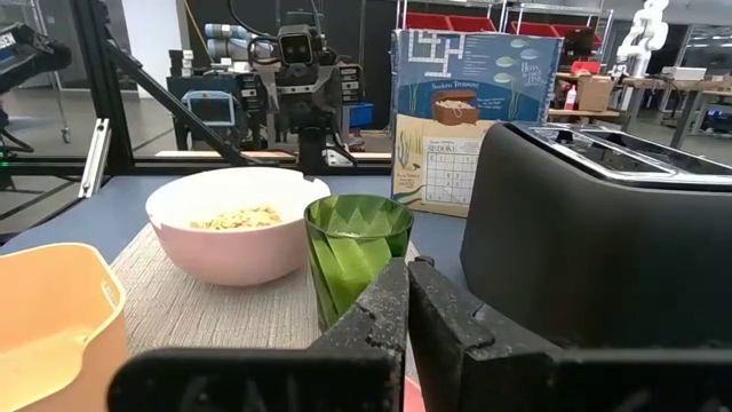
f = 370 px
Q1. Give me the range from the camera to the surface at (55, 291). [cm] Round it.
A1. 31 cm

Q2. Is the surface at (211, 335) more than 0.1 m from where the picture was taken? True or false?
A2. true

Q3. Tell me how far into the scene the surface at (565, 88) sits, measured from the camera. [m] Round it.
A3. 3.11 m

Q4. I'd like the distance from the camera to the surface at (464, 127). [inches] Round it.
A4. 21 in

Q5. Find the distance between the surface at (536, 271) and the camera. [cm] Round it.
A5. 24 cm

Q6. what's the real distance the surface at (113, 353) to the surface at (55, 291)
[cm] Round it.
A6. 11 cm

